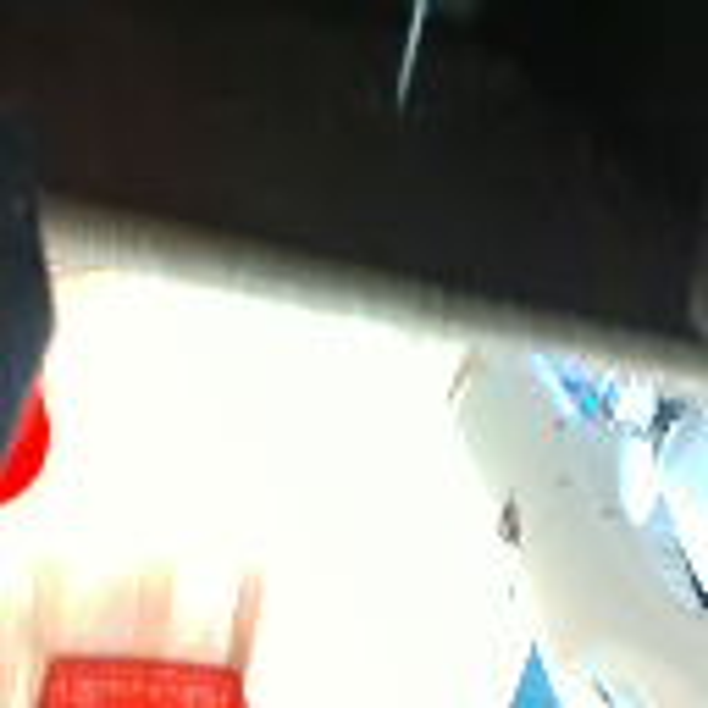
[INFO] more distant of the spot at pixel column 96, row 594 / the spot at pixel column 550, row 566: the spot at pixel column 96, row 594
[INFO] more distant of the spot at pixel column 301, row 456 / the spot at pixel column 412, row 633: the spot at pixel column 412, row 633
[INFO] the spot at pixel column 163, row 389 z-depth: 639 mm
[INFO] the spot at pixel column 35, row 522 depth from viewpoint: 668 mm
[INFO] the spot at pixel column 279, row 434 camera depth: 682 mm
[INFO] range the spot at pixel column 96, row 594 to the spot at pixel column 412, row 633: 358 mm
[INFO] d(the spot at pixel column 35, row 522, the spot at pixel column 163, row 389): 165 mm
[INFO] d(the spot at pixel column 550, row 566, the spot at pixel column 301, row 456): 253 mm
